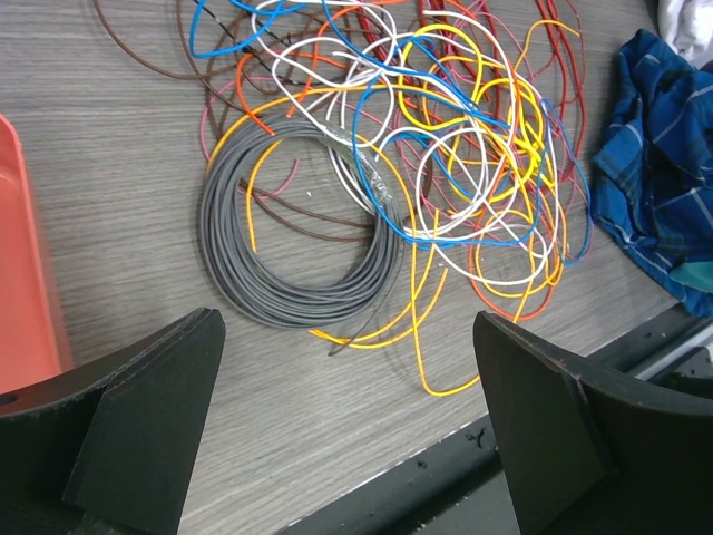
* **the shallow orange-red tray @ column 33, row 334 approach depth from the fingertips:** 14 millimetres
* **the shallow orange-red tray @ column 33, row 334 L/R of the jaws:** left
